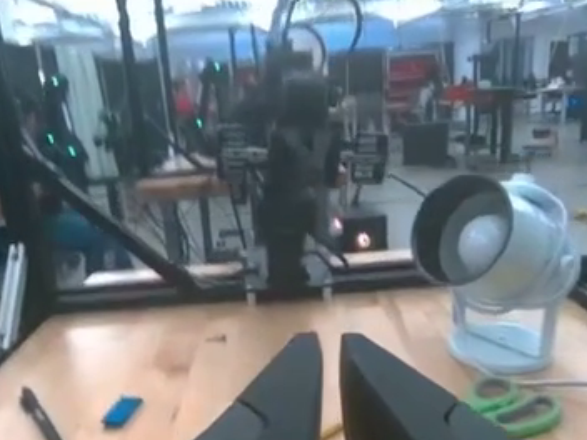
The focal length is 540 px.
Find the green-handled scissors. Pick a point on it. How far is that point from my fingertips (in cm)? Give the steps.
Where the fingertips would meet: at (335, 362), depth ≈ 10.9 cm
Green-handled scissors: at (526, 414), depth ≈ 45.8 cm
Forward = object depth − fingertip depth = 45.8 − 10.9 = 34.9 cm
Right of the fingertips ≈ 19.7 cm
Down from the fingertips ≈ 10.4 cm
Total distance = √(forward² + right² + down²) = √(34.9² + 19.7² + 10.4²) = 41.4 cm
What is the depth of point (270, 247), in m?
0.75
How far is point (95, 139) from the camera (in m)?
2.40
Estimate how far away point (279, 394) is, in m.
0.07
